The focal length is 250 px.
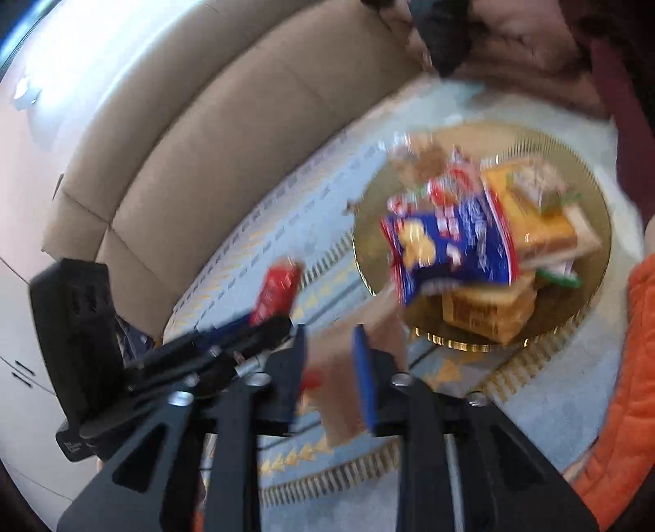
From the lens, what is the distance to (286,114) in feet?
1.53

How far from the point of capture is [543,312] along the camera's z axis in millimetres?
115

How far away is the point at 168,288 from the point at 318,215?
1.654 feet

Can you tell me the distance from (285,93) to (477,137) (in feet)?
1.34

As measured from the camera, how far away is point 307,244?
38.7 centimetres

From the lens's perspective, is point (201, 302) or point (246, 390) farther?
point (201, 302)

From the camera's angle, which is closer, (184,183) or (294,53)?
(294,53)

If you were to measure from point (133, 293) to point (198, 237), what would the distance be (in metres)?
0.30

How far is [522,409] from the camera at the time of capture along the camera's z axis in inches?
5.00

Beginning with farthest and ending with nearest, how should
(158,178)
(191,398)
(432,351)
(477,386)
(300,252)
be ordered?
(158,178) > (300,252) > (432,351) > (477,386) > (191,398)

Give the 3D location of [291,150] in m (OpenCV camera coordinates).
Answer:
(-0.083, -0.267, 0.517)

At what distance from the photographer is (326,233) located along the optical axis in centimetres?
37.2

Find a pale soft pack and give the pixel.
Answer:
(339, 393)

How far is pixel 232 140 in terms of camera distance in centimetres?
46.6

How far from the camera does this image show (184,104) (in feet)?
1.38

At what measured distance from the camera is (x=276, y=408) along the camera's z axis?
69mm

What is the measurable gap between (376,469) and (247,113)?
2.019ft

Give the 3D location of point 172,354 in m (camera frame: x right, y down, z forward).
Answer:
(-0.090, 0.048, 0.121)
